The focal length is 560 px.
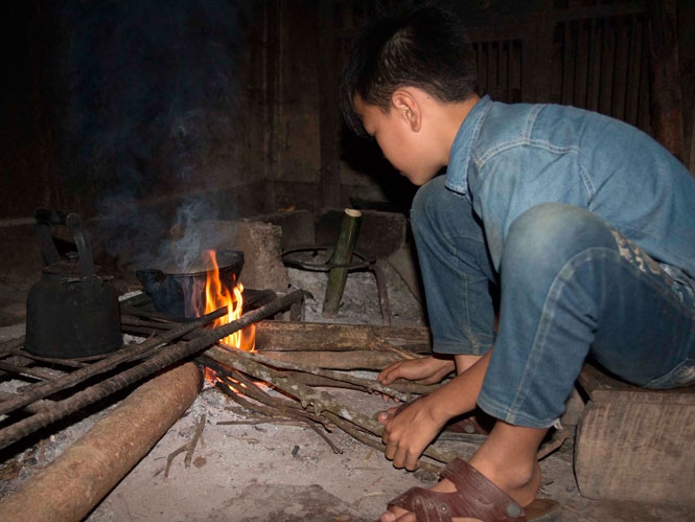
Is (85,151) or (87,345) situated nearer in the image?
(87,345)

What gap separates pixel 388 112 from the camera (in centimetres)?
205

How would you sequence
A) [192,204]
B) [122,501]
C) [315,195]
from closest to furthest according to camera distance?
[122,501] → [192,204] → [315,195]

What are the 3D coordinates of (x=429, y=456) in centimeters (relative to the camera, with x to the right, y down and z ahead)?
(33, 78, 226)

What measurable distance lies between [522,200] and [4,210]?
3.74 m

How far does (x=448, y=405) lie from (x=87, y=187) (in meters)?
3.44

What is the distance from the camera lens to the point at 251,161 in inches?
253

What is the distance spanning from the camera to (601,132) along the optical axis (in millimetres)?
1797

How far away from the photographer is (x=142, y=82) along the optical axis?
182 inches

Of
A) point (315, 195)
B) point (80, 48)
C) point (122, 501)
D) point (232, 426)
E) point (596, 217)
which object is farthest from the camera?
point (315, 195)

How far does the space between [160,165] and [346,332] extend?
2.72m

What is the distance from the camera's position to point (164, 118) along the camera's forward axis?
4.91m

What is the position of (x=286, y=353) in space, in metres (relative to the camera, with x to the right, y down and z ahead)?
(-0.33, 0.50, 3.09)

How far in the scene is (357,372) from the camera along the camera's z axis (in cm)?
322

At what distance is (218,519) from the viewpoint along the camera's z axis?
75.0 inches

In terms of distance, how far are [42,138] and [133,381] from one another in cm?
287

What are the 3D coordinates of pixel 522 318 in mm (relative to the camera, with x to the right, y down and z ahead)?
(483, 159, 1566)

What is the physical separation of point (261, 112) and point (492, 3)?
273 cm

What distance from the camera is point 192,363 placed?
8.92ft

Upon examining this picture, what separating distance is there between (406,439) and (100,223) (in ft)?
10.6

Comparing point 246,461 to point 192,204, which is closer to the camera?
point 246,461

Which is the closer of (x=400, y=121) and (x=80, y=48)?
(x=400, y=121)

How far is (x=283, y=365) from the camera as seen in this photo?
2655 millimetres
